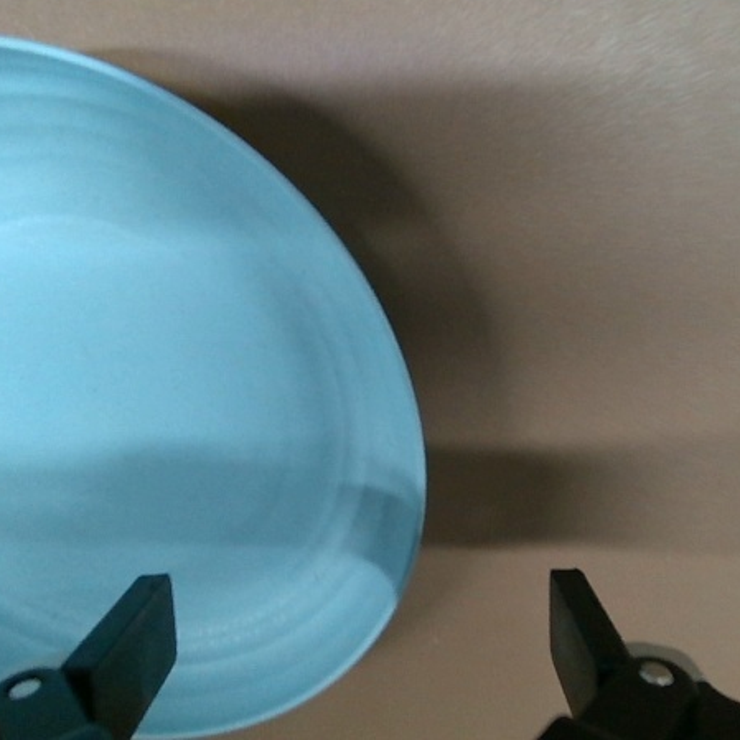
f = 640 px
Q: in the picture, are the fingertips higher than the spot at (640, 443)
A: No.
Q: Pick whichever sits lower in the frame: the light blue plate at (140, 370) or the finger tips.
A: The finger tips.
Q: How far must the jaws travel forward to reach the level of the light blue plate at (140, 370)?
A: Around 20 mm.
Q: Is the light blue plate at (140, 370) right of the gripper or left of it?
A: Left.
